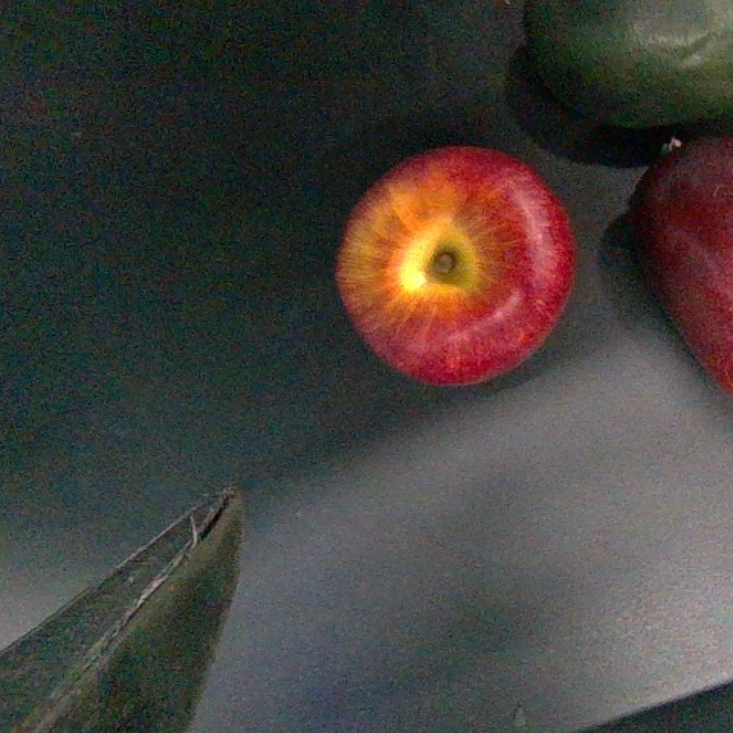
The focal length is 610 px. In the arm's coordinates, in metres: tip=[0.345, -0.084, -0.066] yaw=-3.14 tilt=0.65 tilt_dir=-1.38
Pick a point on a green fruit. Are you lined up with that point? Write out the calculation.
Green fruit: pixel (626, 61)
Going straight down, the gripper lands at: (511, 469)
Offset right in the image ~ 0.037 m
Offset up in the image ~ 0.132 m
Image right, in the arm's axes = (cos(yaw), sin(yaw)) = (cos(-3.14), sin(-3.14)) = (-1.000, -0.002)
Image up, in the arm's axes = (-sin(yaw), cos(yaw)) = (0.002, -1.000)
Move = offset right * image right + offset up * image up = 0.037 * (-1.000, -0.002) + 0.132 * (0.002, -1.000) = (-0.037, -0.132) m
New position = tip + move = (0.345, -0.084) + (-0.037, -0.132) = (0.308, -0.216) m
Length of the move = sqrt((-0.037)**2 + (-0.132)**2) = 0.137 m
Lined up (within 0.02 m)? 0.137 >= 0.02, so no
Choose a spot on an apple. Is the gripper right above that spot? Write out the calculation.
Apple: pixel (457, 258)
Going straight down, the gripper lands at: (511, 469)
Offset right in the image ~ -0.015 m
Offset up in the image ~ 0.065 m
Image right, in the arm's axes = (cos(yaw), sin(yaw)) = (cos(-3.14), sin(-3.14)) = (-1.000, -0.002)
Image up, in the arm's axes = (-sin(yaw), cos(yaw)) = (0.002, -1.000)
Move = offset right * image right + offset up * image up = -0.015 * (-1.000, -0.002) + 0.065 * (0.002, -1.000) = (0.015, -0.065) m
New position = tip + move = (0.345, -0.084) + (0.015, -0.065) = (0.360, -0.149) m
Length of the move = sqrt(0.015**2 + (-0.065)**2) = 0.067 m
Lined up (within 0.02 m)? 0.067 >= 0.02, so no
